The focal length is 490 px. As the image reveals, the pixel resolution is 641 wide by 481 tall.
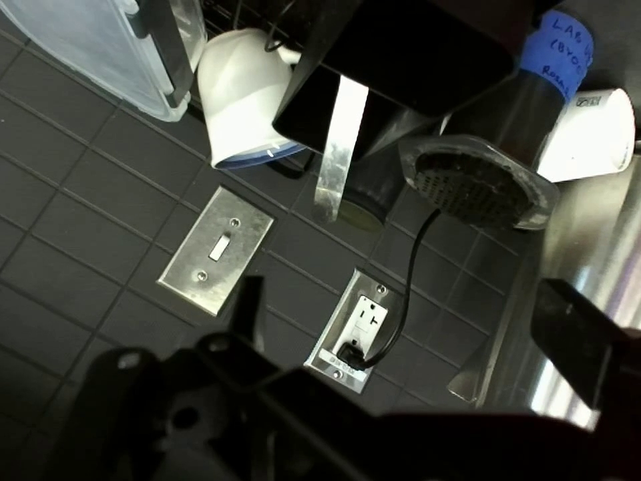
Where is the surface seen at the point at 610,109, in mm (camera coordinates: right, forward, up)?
(194, 332, 87)

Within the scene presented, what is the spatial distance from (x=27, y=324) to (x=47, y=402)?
0.235 ft

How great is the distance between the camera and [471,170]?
277 millimetres

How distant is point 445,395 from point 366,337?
111 millimetres

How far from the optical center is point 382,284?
518mm

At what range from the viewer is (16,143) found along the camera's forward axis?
1.444ft

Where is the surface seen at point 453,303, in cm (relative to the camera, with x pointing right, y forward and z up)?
(14.5, 53.9, -6.9)

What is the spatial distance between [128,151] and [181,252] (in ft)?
0.36

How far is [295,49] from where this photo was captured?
38.8cm

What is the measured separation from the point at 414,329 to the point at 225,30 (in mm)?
345

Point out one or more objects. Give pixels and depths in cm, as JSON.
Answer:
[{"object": "outlet", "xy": [365, 320], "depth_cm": 50.7}, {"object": "white mug", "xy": [243, 93], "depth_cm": 37.0}]

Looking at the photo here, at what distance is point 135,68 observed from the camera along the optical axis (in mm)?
302

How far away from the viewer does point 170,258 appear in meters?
0.47

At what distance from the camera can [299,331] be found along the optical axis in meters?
0.49

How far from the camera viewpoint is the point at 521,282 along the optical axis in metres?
0.39

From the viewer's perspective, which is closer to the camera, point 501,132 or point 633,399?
point 633,399

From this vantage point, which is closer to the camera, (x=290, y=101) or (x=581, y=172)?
(x=290, y=101)

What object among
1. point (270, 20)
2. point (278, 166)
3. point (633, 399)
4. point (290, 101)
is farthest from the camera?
point (278, 166)
